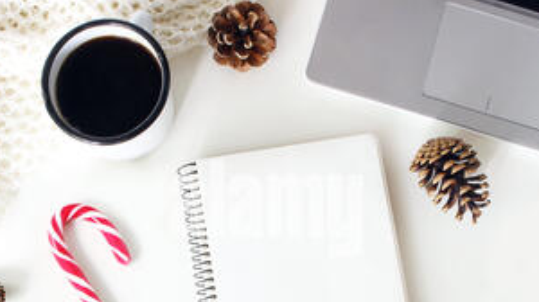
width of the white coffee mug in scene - 88 mm
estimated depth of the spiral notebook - 668 mm
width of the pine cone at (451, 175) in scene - 43 mm
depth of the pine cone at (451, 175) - 656 mm
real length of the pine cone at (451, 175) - 66 mm
